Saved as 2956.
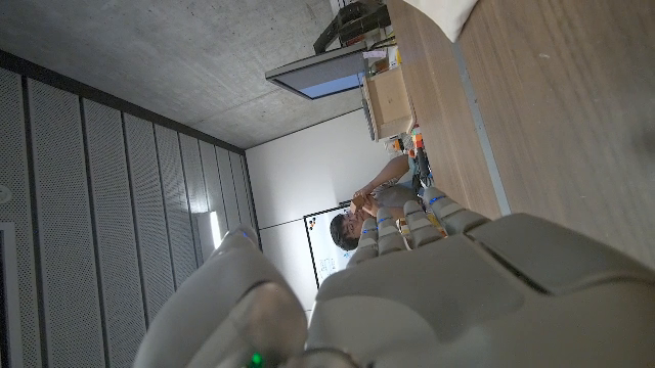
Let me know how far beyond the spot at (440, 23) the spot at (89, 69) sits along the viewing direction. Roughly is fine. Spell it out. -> Ninety-seven centimetres
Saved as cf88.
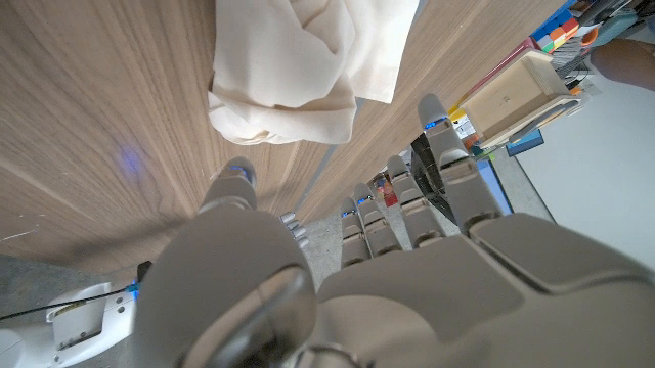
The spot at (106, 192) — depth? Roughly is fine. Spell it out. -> Twenty-eight centimetres
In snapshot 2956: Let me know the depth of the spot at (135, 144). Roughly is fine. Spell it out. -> One hundred forty-nine centimetres
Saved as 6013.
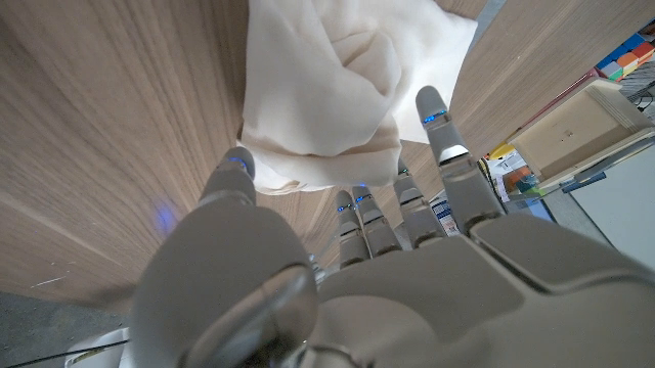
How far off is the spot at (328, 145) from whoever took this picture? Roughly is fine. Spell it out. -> Fourteen centimetres
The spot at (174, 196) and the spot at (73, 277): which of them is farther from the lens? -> The spot at (73, 277)
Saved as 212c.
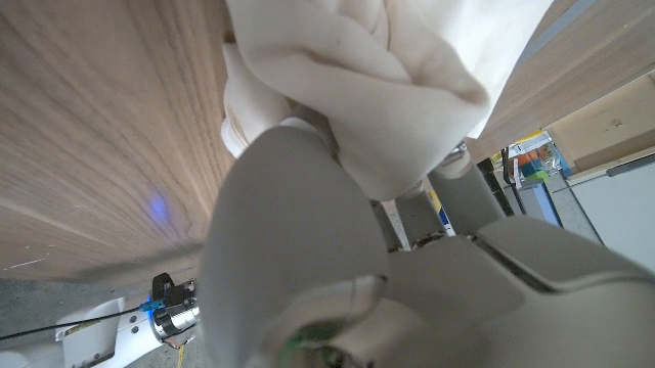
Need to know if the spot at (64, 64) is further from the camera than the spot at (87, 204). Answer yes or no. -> No
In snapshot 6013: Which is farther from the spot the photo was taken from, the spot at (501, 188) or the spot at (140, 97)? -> The spot at (501, 188)
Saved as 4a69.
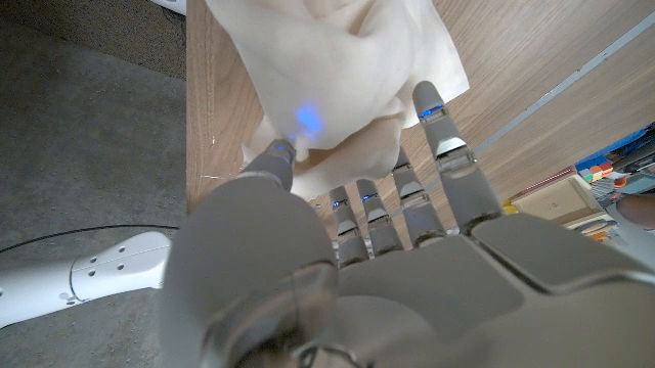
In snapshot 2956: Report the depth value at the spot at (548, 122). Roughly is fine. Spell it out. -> Fifteen centimetres
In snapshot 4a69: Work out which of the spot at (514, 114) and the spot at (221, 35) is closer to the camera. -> The spot at (221, 35)
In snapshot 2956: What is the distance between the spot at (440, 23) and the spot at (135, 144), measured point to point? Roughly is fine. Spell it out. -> One hundred eighty-eight centimetres
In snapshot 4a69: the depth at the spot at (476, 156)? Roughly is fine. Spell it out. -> Forty-four centimetres
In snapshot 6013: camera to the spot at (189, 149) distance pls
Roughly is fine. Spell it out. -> Nineteen centimetres
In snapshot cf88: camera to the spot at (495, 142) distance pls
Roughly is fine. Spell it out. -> Fifty-one centimetres
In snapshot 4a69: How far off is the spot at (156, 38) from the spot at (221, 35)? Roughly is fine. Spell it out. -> One hundred six centimetres
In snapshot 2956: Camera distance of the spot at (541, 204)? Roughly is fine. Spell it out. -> Eighteen centimetres
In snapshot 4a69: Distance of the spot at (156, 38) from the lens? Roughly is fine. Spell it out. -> Ninety-five centimetres
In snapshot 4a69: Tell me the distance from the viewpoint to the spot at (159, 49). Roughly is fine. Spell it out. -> Ninety-nine centimetres
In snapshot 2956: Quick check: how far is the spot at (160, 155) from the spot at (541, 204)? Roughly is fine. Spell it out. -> Two hundred five centimetres
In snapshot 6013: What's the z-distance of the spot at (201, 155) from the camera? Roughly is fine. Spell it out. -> Twenty centimetres
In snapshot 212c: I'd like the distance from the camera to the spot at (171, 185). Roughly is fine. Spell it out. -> Nineteen centimetres
